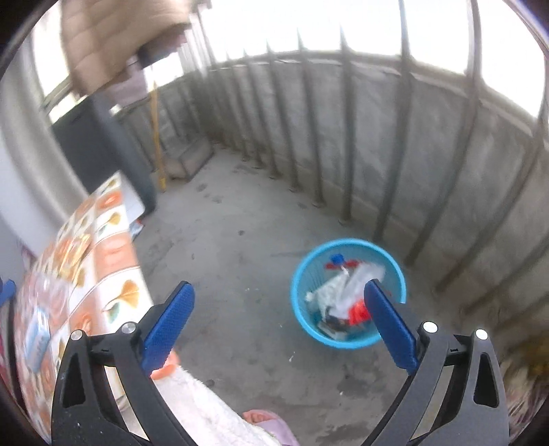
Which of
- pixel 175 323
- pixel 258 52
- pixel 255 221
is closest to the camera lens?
pixel 175 323

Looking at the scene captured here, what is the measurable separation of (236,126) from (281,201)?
53.4 cm

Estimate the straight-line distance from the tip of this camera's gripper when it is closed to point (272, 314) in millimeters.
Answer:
537

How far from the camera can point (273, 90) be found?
0.68m

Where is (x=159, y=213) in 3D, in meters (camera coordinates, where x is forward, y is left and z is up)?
(1.033, 0.670, 0.073)

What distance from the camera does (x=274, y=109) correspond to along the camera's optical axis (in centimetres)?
75.6

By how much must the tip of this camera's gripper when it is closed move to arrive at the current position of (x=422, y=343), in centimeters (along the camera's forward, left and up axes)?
(-7.4, -5.0, -0.5)

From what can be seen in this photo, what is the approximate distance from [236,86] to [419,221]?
0.93 m

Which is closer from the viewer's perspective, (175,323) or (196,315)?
(175,323)

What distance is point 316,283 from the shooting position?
51.7cm

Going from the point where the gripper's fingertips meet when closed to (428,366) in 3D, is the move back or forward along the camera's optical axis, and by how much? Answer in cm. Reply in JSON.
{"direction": "back", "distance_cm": 8.7}

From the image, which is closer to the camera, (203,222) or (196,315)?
(196,315)

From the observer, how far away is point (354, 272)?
18.81 inches

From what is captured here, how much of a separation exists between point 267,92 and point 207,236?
0.65 m

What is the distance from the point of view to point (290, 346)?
0.54 metres

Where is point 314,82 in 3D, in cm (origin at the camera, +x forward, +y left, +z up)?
(53.3, -10.1, 44.3)

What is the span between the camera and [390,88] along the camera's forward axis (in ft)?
1.20

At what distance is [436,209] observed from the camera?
0.47 meters

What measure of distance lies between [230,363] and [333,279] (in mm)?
392

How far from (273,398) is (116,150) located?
1222 mm

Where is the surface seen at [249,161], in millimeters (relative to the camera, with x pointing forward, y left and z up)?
(1216, 189, 395)

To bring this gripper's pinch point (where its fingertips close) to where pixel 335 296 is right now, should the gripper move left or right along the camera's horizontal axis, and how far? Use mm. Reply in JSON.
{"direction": "right", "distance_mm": 127}

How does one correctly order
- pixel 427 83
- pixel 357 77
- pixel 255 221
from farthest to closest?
pixel 255 221, pixel 357 77, pixel 427 83

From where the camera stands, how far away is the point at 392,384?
40.5cm

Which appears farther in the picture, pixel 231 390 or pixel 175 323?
pixel 231 390

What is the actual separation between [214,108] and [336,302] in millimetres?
1269

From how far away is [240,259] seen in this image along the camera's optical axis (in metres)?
0.77
